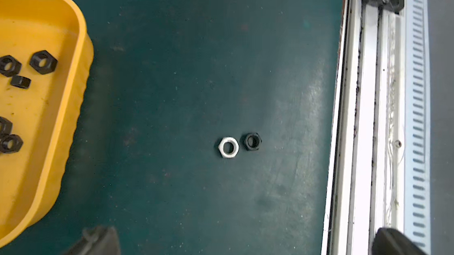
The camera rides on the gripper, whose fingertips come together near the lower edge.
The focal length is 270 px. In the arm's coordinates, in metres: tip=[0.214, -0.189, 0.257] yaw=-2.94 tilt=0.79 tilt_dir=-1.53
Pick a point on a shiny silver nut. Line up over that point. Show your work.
Shiny silver nut: at (229, 146)
Going straight down, the gripper lands at: (211, 199)
Error right in the image ≈ 0.021 m
Error up in the image ≈ 0.059 m
Image right, in the arm's axes = (cos(yaw), sin(yaw)) = (cos(-2.94), sin(-2.94)) = (-0.980, -0.200)
Image up, in the arm's axes = (-sin(yaw), cos(yaw)) = (0.200, -0.980)
Move = error right × image right + error up × image up = 0.021 × (-0.980, -0.200) + 0.059 × (0.200, -0.980) = (-0.009, -0.062) m
Target = tip + move = (0.214, -0.189) + (-0.009, -0.062) = (0.205, -0.251) m
Distance to move = √((-0.009)² + (-0.062)²) = 0.063 m
Already lined up (within 0.02 m)? 0.063 ≥ 0.02, so no
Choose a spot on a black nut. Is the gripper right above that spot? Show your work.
Black nut: at (43, 60)
Going straight down, the gripper lands at: (211, 199)
Error right in the image ≈ -0.210 m
Error up in the image ≈ 0.151 m
Image right, in the arm's axes = (cos(yaw), sin(yaw)) = (cos(-2.94), sin(-2.94)) = (-0.980, -0.200)
Image up, in the arm's axes = (-sin(yaw), cos(yaw)) = (0.200, -0.980)
Move = error right × image right + error up × image up = -0.210 × (-0.980, -0.200) + 0.151 × (0.200, -0.980) = (0.236, -0.106) m
Target = tip + move = (0.214, -0.189) + (0.236, -0.106) = (0.450, -0.295) m
Distance to move = √(0.236² + (-0.106)²) = 0.259 m
Lined up (within 0.02 m)? 0.259 ≥ 0.02, so no
